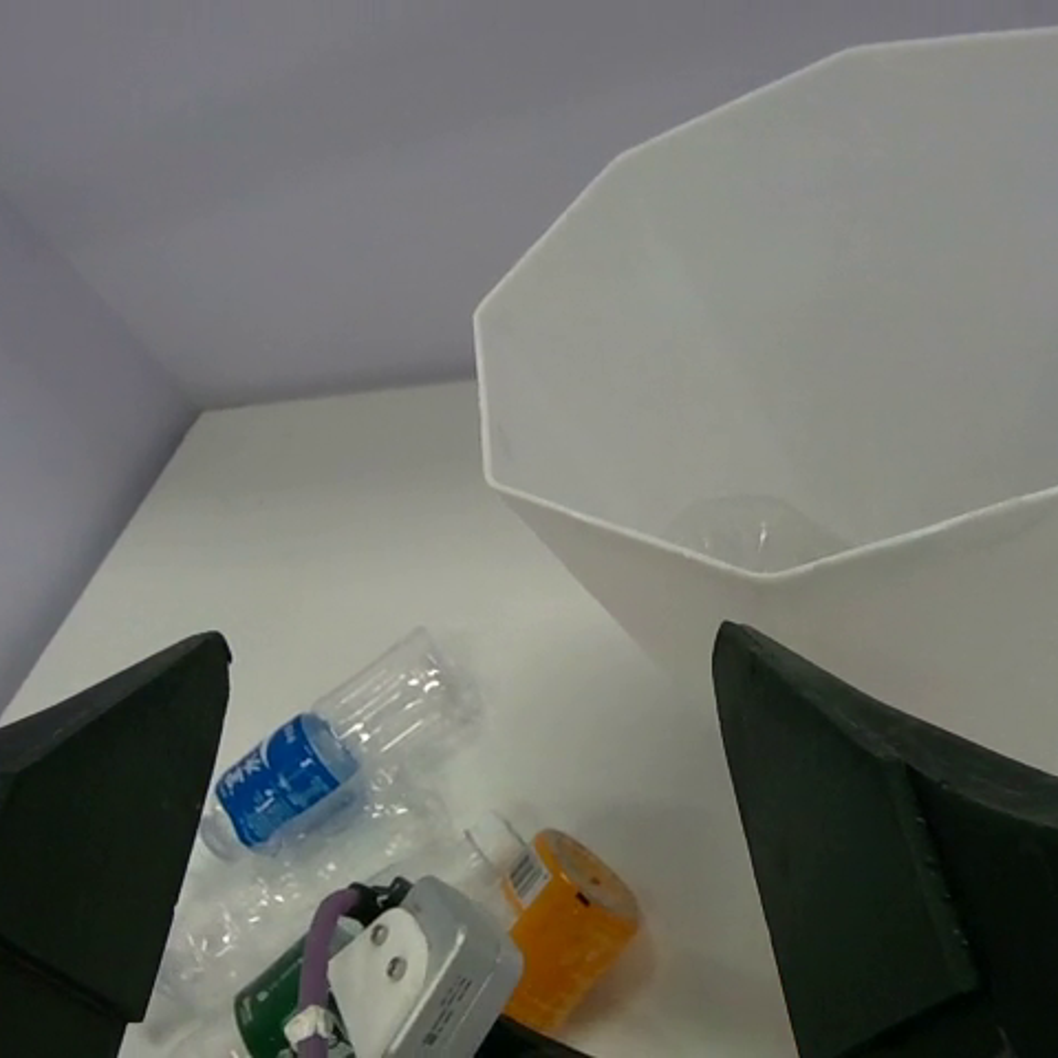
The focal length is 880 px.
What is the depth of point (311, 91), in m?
0.617
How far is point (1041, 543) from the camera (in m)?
0.174
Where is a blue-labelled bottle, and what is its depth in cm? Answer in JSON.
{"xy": [400, 717], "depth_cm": 54.3}
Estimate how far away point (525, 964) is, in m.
0.381
